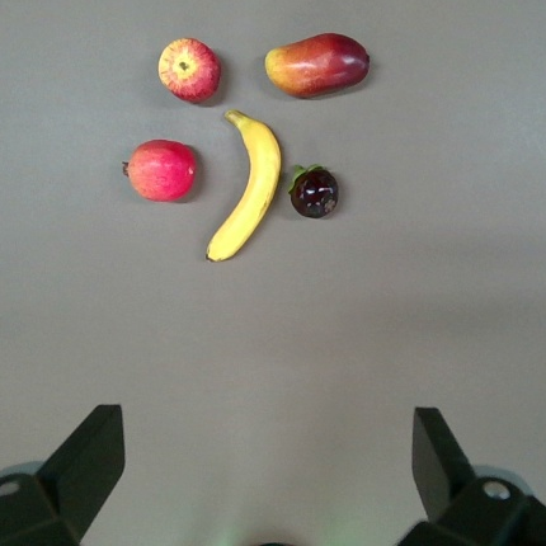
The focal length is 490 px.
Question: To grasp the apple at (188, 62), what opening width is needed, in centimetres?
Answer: About 7.3 cm

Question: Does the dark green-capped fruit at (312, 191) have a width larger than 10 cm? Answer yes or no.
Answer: No

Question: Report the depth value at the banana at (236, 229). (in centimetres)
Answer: About 61.3 cm

